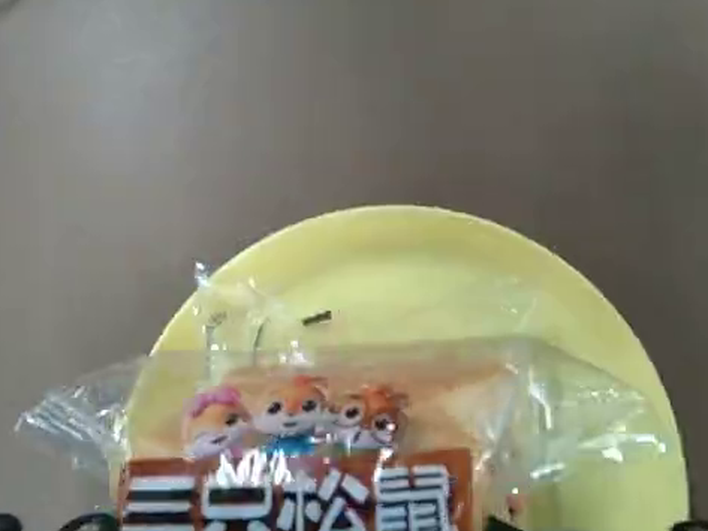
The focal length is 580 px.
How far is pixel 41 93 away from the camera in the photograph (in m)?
0.244

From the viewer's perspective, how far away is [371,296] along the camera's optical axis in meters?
0.217

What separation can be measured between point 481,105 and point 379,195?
0.184 feet

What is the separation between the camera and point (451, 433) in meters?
0.094

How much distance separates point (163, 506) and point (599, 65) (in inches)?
9.09

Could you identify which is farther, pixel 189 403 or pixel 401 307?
pixel 401 307

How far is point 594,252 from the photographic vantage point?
221 mm

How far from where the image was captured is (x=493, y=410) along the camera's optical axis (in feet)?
0.552

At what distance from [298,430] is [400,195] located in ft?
0.494

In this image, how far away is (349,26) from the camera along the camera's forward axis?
0.803ft

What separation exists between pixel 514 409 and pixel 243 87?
0.165 meters

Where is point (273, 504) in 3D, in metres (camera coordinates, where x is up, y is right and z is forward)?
(-0.035, -0.012, 0.084)

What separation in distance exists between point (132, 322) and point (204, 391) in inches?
5.34

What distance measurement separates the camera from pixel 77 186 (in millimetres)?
235

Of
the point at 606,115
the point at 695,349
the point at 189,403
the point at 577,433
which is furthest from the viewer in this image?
the point at 606,115

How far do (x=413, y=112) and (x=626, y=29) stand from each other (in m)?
0.097

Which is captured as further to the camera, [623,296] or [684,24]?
[684,24]

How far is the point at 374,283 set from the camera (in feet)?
0.715

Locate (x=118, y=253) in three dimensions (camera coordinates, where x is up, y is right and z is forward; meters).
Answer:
(0.005, -0.092, 0.228)

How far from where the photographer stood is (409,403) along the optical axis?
0.095m

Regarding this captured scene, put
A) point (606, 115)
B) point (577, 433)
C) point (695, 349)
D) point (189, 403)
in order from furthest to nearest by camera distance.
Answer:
point (606, 115), point (695, 349), point (577, 433), point (189, 403)

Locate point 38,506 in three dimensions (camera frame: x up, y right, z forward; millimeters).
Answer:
(-87, -114, 209)
